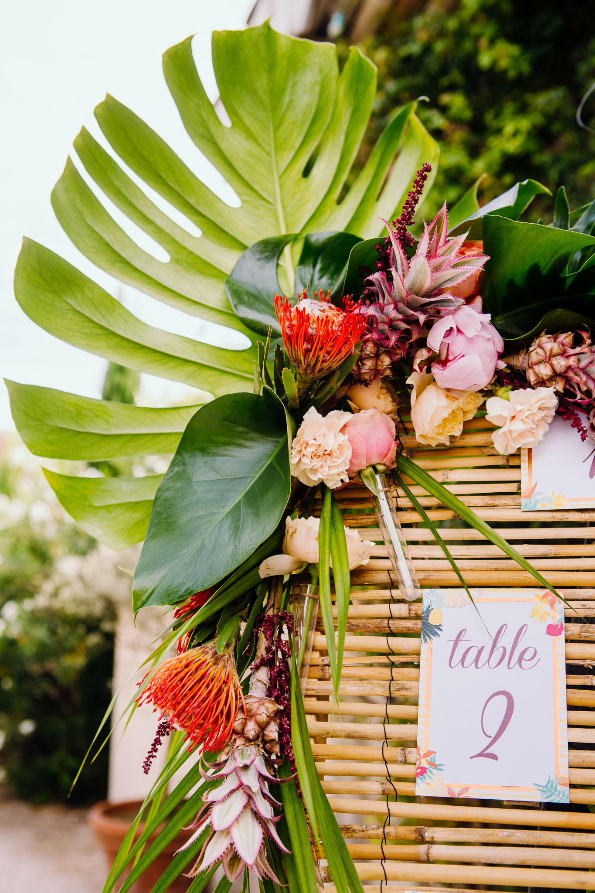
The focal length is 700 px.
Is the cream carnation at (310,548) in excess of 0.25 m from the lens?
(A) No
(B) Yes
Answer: (B)
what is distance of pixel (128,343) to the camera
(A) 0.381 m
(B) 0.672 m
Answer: (B)
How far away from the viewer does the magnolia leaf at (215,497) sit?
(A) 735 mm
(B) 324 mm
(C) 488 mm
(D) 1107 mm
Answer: (C)
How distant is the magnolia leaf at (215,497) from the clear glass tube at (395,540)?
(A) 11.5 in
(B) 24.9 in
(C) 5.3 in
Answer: (C)
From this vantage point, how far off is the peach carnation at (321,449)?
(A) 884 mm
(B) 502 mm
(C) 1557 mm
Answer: (B)
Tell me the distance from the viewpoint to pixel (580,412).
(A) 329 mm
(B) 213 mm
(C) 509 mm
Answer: (C)
